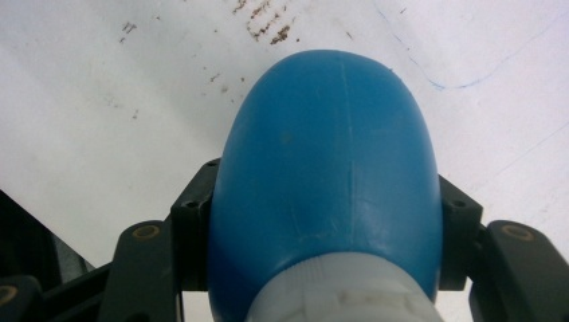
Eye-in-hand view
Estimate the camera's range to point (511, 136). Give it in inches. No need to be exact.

9 in

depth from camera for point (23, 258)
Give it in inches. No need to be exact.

12 in

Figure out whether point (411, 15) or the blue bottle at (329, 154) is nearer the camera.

the blue bottle at (329, 154)

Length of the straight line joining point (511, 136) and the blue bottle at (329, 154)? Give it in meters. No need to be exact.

0.22 m

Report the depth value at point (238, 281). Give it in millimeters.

67 mm

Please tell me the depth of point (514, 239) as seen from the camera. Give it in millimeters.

68 mm

